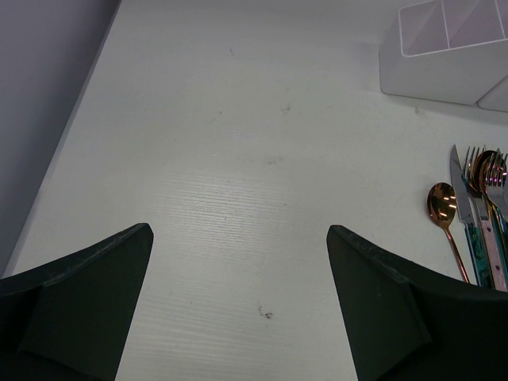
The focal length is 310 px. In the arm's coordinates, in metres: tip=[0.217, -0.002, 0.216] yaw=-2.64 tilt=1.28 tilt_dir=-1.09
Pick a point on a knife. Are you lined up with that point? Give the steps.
Knife: pixel (473, 234)
Spot straight below the gripper: (235, 284)
Gap right in the image ≈ 0.286 m
Gap up in the image ≈ 0.060 m
Image right, in the arm's axes = (cos(yaw), sin(yaw)) = (cos(-2.64), sin(-2.64)) = (-0.877, -0.481)
Image up, in the arm's axes = (-sin(yaw), cos(yaw)) = (0.481, -0.877)
Move = gap right × image right + gap up × image up = 0.286 × (-0.877, -0.481) + 0.060 × (0.481, -0.877) = (-0.222, -0.190) m
Target = tip + move = (0.217, -0.002) + (-0.222, -0.190) = (-0.005, -0.192) m
Length of the move = √((-0.222)² + (-0.190)²) = 0.292 m
Lined up (within 0.02 m)? 0.292 ≥ 0.02, so no
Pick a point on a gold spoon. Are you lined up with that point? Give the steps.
Gold spoon: pixel (441, 202)
Spot straight below the gripper: (235, 284)
Gap right in the image ≈ 0.244 m
Gap up in the image ≈ 0.093 m
Image right, in the arm's axes = (cos(yaw), sin(yaw)) = (cos(-2.64), sin(-2.64)) = (-0.877, -0.481)
Image up, in the arm's axes = (-sin(yaw), cos(yaw)) = (0.481, -0.877)
Move = gap right × image right + gap up × image up = 0.244 × (-0.877, -0.481) + 0.093 × (0.481, -0.877) = (-0.169, -0.199) m
Target = tip + move = (0.217, -0.002) + (-0.169, -0.199) = (0.048, -0.201) m
Length of the move = √((-0.169)² + (-0.199)²) = 0.261 m
Lined up (within 0.02 m)? 0.261 ≥ 0.02, so no
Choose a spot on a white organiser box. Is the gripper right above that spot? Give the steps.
White organiser box: pixel (443, 51)
Spot straight below the gripper: (235, 284)
Gap right in the image ≈ 0.247 m
Gap up in the image ≈ 0.265 m
Image right, in the arm's axes = (cos(yaw), sin(yaw)) = (cos(-2.64), sin(-2.64)) = (-0.877, -0.481)
Image up, in the arm's axes = (-sin(yaw), cos(yaw)) = (0.481, -0.877)
Move = gap right × image right + gap up × image up = 0.247 × (-0.877, -0.481) + 0.265 × (0.481, -0.877) = (-0.089, -0.351) m
Target = tip + move = (0.217, -0.002) + (-0.089, -0.351) = (0.128, -0.353) m
Length of the move = √((-0.089)² + (-0.351)²) = 0.362 m
Lined up (within 0.02 m)? 0.362 ≥ 0.02, so no
